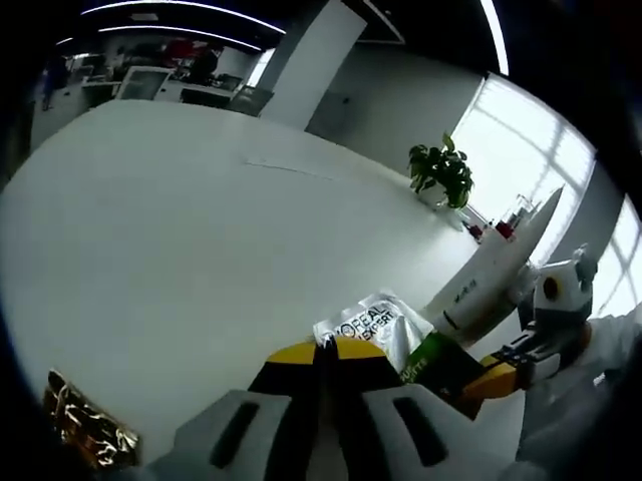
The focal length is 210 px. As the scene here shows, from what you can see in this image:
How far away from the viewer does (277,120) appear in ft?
7.778

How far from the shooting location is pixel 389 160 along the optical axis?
2.463 meters

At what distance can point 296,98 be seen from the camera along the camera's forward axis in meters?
2.267

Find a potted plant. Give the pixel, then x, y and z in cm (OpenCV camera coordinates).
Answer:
(443, 170), at (52.8, -31.1, 80.3)

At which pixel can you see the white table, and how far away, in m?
[181, 230], 0.141 m

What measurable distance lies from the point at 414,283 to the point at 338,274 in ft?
0.387

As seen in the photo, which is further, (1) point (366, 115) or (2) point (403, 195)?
(1) point (366, 115)

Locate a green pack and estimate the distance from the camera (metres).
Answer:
(433, 359), 0.119 metres

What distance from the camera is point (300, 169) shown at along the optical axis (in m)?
0.393

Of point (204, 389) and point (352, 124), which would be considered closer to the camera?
point (204, 389)

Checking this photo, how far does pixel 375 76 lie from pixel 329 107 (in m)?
0.928

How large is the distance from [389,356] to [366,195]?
1.258 feet

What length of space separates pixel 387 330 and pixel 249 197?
0.197 metres

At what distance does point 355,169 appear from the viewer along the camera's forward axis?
678 millimetres

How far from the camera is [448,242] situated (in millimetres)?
549

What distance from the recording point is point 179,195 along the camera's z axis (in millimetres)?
170

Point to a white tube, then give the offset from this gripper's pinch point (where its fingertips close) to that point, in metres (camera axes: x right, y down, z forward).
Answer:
(494,269), offset (0.138, -0.027, 0.005)

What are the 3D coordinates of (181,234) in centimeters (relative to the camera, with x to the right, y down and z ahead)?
(-11.3, -0.4, 13.8)

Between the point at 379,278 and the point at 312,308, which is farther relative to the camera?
the point at 379,278

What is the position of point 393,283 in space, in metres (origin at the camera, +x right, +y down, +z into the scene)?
(0.077, 0.048, 0.227)

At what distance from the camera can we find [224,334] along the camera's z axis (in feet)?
0.333
